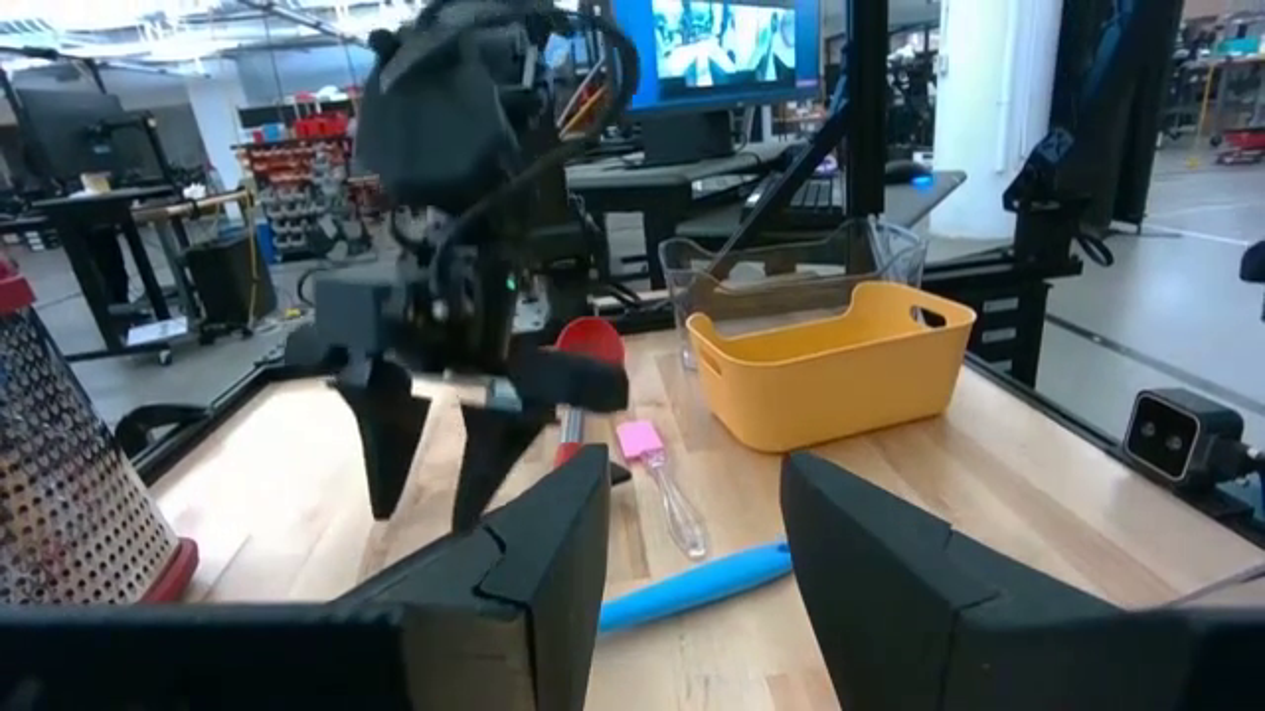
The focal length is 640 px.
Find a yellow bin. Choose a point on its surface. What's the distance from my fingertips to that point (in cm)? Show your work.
Where the fingertips would meet: at (697, 473), depth: about 11.0 cm
Yellow bin: at (819, 382), depth: about 46.3 cm
Ahead = object depth - fingertip depth = 46.3 - 11.0 = 35.3 cm
Right of the fingertips: about 12.1 cm
Down from the fingertips: about -0.4 cm
Total distance = sqrt(ahead^2 + right^2 + down^2) = sqrt(35.3^2 + 12.1^2 + (-0.4)^2) = 37.3 cm
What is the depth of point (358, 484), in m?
0.511
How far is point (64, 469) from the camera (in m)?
0.329
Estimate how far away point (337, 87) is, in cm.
402.0
